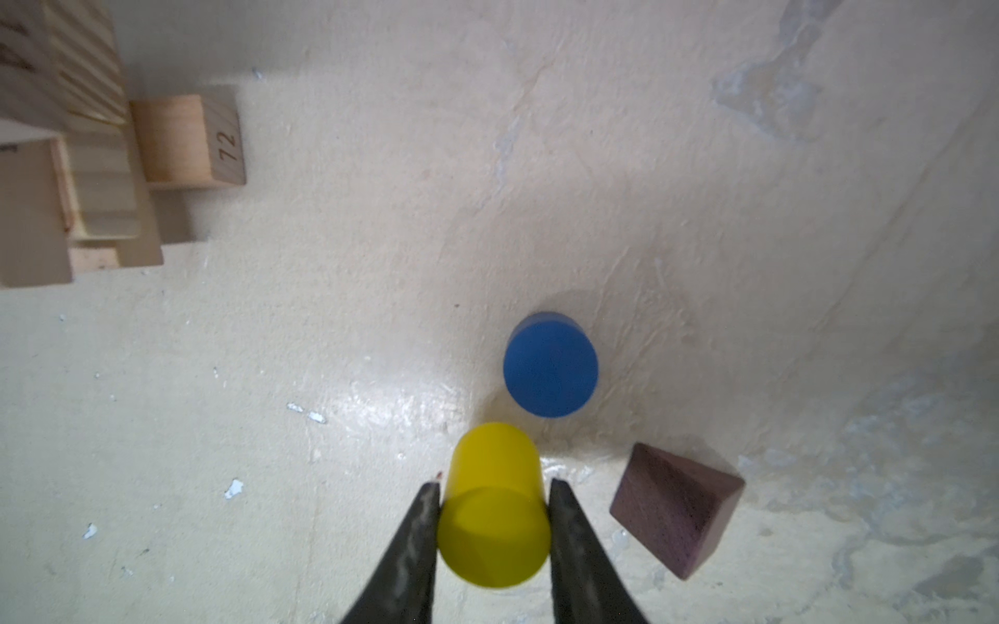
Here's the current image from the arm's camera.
Does steering the gripper right carry it away from the blue disc? Yes or no? Answer: no
Express, in the camera's frame, the shift needed to bring the yellow cylinder @ <494, 531> to the location of the blue disc @ <549, 362>: left/right, up/down, forward/back. Answer: right by 1.7 centimetres; up by 3.6 centimetres; forward by 2.3 centimetres
